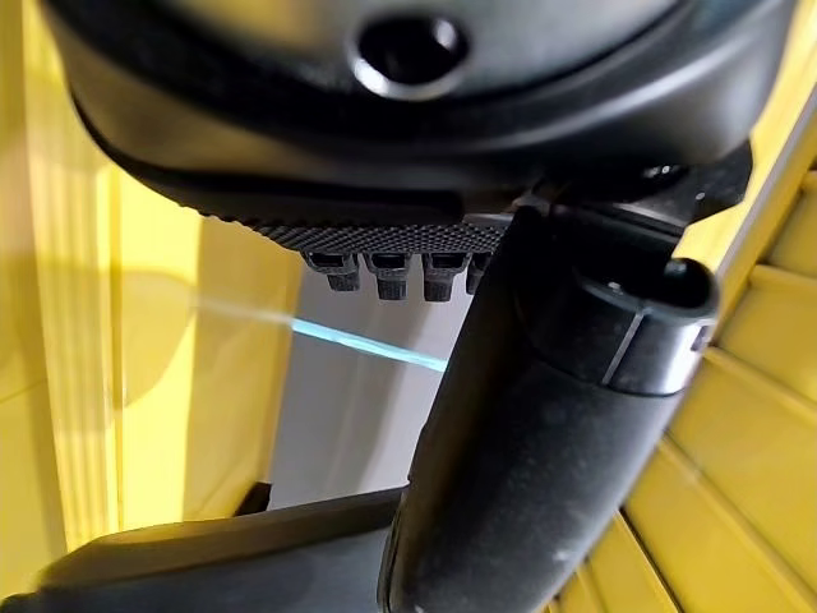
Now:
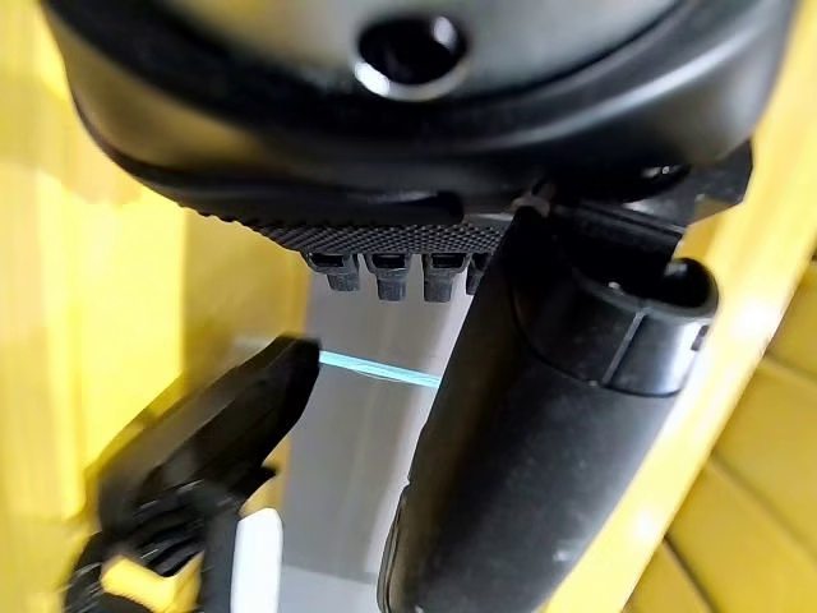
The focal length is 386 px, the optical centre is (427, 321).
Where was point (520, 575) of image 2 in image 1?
on the gripper
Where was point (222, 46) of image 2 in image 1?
on the gripper
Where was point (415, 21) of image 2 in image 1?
on the gripper
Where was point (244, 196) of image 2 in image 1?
on the gripper
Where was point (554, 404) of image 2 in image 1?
on the gripper
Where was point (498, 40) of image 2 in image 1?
on the gripper
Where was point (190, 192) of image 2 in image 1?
on the gripper
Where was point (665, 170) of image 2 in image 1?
on the gripper
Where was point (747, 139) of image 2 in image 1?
on the gripper
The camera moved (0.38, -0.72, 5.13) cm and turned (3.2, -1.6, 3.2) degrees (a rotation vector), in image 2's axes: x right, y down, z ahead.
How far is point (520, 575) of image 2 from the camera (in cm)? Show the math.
Same point in image 1: it moves with the camera, so can't triangulate
Depth ≈ 7.9 cm
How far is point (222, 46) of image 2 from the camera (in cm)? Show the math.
Same point in image 1: it moves with the camera, so can't triangulate
Depth ≈ 4.7 cm
